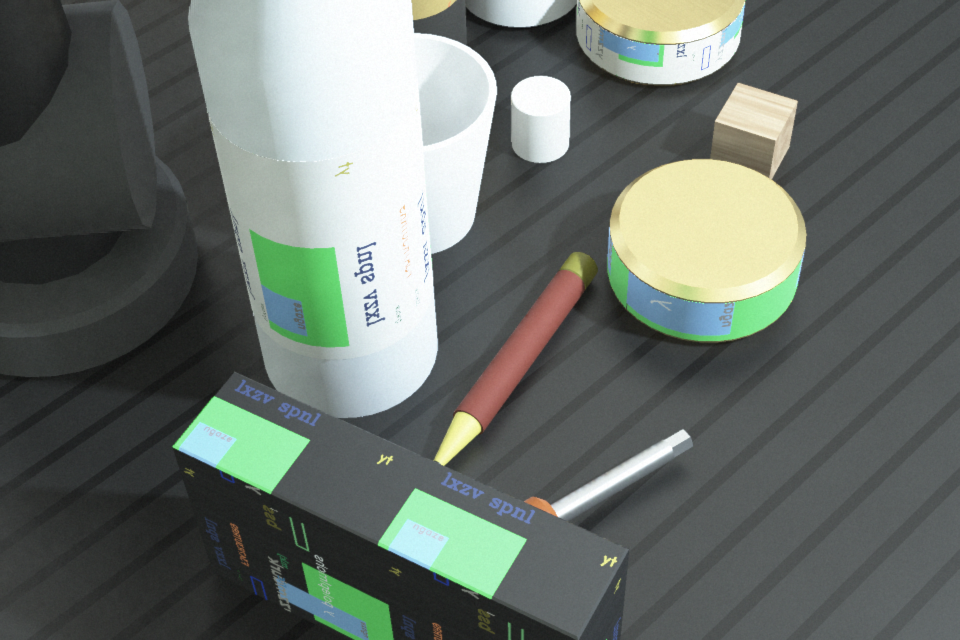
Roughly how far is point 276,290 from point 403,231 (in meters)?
0.055

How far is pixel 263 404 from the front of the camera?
52.1 cm

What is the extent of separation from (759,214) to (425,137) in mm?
162

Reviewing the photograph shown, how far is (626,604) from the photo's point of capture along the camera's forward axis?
56.5 cm

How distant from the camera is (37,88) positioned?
55.4 cm

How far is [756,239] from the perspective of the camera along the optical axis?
636 mm

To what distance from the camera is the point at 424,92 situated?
68.2cm

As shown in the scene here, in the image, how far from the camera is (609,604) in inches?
19.11

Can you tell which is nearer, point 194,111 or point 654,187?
point 654,187

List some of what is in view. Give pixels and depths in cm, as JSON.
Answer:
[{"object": "can", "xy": [705, 250], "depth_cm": 63.2}, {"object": "marker", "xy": [517, 354], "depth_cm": 62.6}]

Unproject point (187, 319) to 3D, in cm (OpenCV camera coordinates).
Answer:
(-13.0, 0.0, 66.1)

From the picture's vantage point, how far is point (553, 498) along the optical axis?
596 millimetres

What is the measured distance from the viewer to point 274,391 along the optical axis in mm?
525

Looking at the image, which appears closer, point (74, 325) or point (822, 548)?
point (822, 548)

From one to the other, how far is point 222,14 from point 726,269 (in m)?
0.250

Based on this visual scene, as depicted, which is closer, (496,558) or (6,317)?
(496,558)

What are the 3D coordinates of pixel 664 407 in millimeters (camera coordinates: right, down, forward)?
(78, 37, 624)

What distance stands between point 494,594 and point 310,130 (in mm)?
165
